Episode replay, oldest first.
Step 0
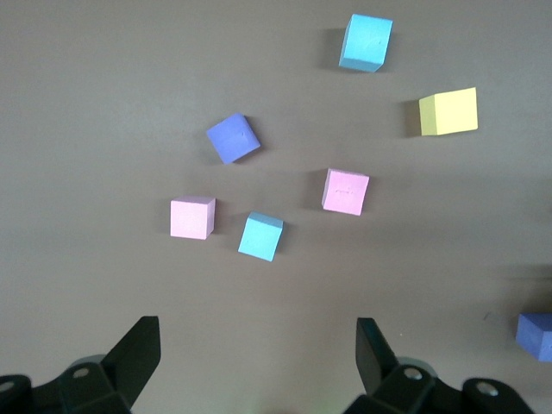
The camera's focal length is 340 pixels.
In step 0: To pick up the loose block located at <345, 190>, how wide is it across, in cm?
roughly 6.6 centimetres
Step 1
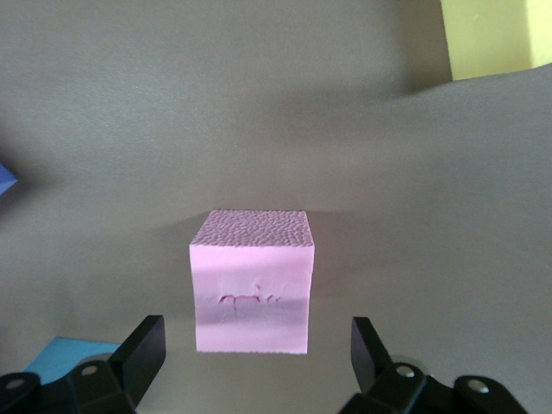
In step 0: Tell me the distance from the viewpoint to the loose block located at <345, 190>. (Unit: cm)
53.2 centimetres.
